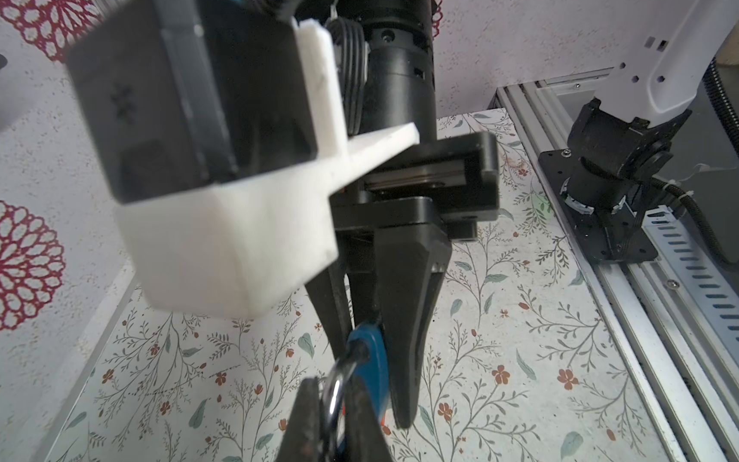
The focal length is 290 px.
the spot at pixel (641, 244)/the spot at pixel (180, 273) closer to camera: the spot at pixel (180, 273)
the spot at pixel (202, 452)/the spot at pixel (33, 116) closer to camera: the spot at pixel (202, 452)
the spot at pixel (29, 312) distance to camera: 14.4 inches
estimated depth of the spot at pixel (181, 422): 13.7 inches
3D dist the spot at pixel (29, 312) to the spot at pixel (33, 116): 11.1 inches
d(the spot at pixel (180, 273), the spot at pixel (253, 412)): 15.1 inches
